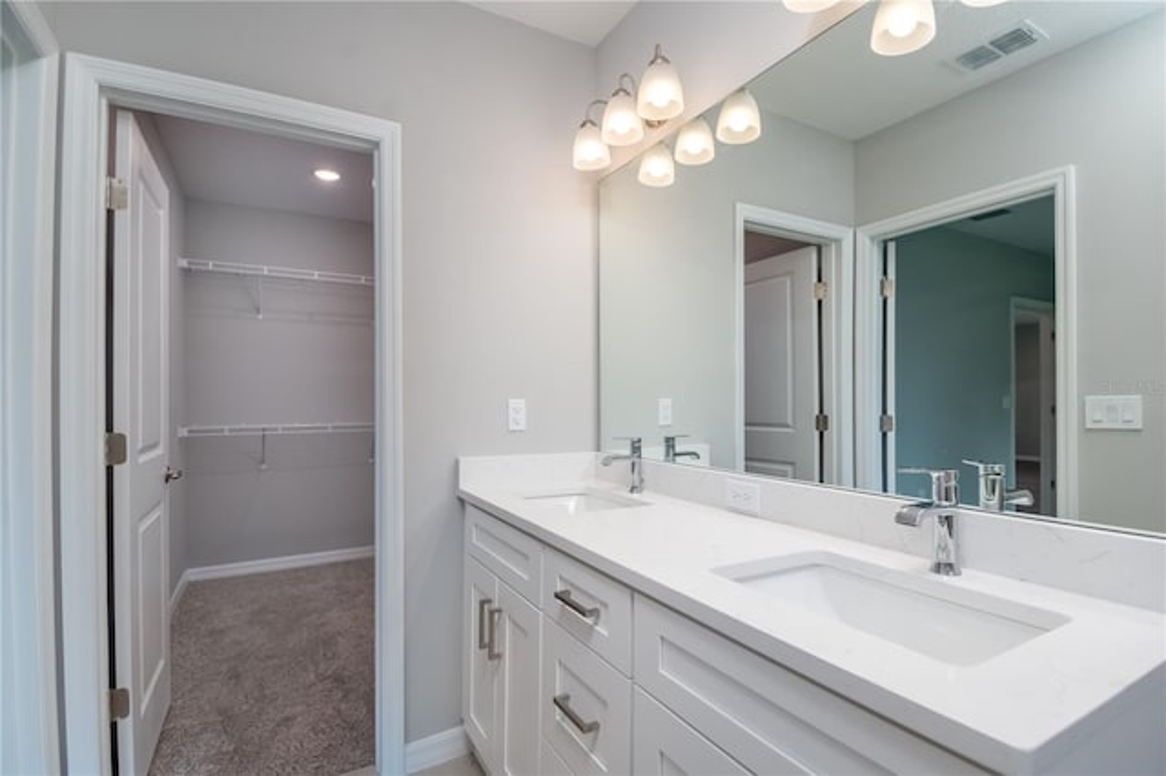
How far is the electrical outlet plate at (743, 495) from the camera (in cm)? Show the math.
Endpoints: (743, 480), (743, 513)
True span ≈ 8.8 cm
Apparent span = 513 - 480 = 33 px
Focal length ≈ 550 px
Depth = focal length × true span / apparent span = 550 × 8.8 / 33 = 146.7 cm
